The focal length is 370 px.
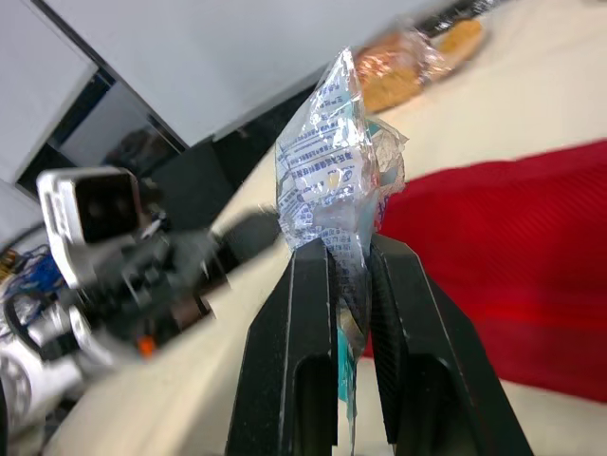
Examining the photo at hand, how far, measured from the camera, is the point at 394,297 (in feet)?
0.222

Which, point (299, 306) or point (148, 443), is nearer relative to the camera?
point (299, 306)

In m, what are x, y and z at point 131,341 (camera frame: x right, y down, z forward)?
(-0.103, 0.067, 0.213)

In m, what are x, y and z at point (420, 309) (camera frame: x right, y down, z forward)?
(0.020, 0.014, 0.065)

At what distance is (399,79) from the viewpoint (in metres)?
0.566

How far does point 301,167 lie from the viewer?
0.331ft

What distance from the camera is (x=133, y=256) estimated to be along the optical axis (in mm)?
210

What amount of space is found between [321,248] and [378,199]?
2.0 centimetres

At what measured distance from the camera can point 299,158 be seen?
0.334 ft

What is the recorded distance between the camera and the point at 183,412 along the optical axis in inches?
15.24

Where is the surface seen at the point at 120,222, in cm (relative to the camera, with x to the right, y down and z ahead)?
(-11.1, -0.3, 21.9)

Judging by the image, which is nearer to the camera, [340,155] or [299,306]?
[299,306]

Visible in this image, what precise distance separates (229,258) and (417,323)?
16.5 cm

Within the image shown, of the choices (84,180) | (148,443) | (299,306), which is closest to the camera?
(299,306)

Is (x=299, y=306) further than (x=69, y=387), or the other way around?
(x=69, y=387)

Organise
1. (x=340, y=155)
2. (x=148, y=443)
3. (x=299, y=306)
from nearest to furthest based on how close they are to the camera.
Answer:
(x=299, y=306) < (x=340, y=155) < (x=148, y=443)

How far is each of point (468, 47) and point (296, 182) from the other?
1.732ft

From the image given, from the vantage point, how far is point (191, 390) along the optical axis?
1.341ft

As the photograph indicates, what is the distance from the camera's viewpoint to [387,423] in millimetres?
70

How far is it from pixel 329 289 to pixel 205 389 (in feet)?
1.244

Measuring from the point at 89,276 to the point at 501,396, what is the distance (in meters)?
0.221

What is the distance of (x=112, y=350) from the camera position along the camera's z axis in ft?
0.693
